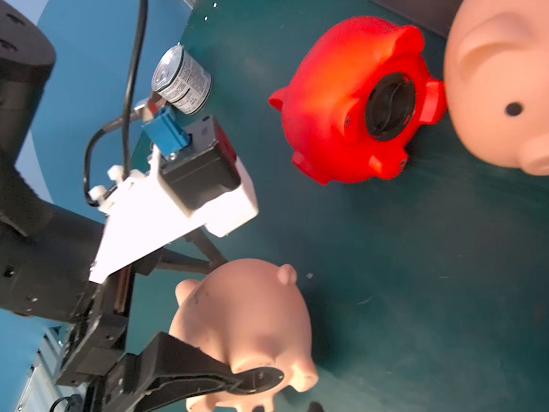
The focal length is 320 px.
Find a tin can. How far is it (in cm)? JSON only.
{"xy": [182, 82], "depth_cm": 49.6}
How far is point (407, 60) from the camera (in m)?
0.218
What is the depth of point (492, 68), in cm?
15.7
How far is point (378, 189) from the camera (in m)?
0.282
